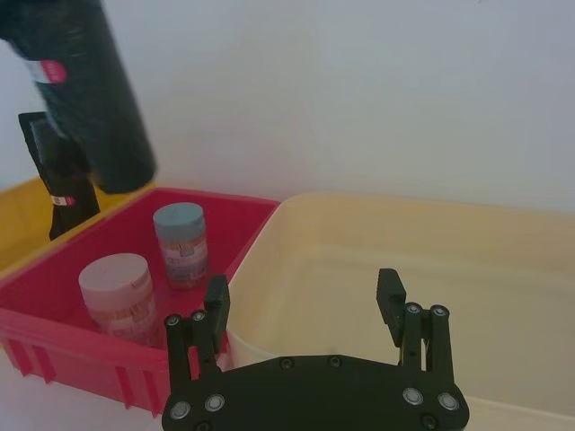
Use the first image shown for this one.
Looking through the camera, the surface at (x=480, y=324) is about 31.9 centimeters away.
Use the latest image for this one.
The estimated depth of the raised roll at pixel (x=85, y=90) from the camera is 16.5 centimeters.
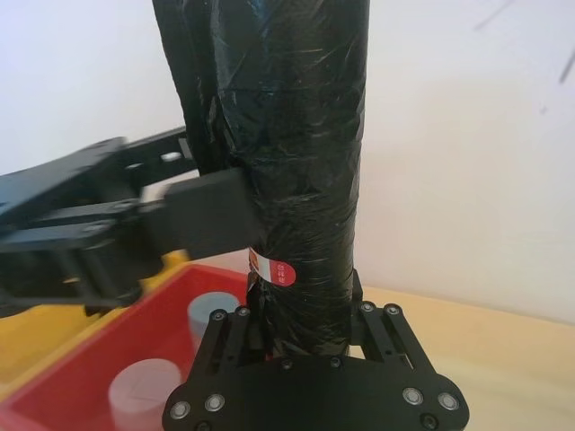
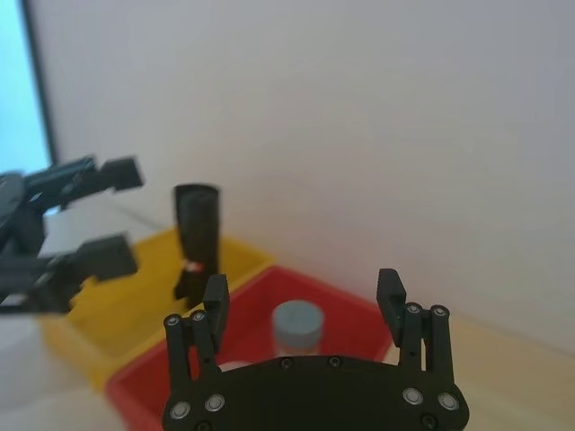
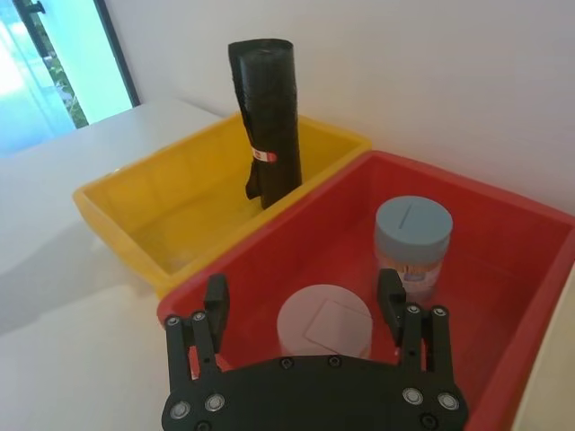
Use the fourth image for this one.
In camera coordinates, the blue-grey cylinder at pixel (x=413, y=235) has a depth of 22.2 centimeters.
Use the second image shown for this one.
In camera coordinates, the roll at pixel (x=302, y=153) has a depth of 9.8 centimeters.
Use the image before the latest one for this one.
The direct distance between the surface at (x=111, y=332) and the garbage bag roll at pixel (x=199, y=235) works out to 16.0 centimeters.
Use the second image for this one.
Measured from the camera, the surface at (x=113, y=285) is 6.5 centimeters away.
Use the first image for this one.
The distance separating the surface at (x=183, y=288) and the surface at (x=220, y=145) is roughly 18.7 centimeters.
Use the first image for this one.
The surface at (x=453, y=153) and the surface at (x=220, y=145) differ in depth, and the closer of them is the surface at (x=453, y=153).
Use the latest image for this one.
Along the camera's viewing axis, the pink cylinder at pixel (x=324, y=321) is 17.8 centimeters out.
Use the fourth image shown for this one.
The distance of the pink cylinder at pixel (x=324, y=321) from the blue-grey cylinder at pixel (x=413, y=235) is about 8.5 centimeters.
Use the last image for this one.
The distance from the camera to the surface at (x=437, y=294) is 27.9 centimeters.
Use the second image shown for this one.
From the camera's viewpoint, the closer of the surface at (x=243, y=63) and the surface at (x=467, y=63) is the surface at (x=243, y=63).
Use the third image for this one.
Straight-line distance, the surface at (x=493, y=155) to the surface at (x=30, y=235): 34.8 centimeters.
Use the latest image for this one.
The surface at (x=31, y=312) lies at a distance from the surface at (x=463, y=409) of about 35.2 centimeters.
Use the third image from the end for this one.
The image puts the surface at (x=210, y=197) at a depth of 7.7 centimeters.
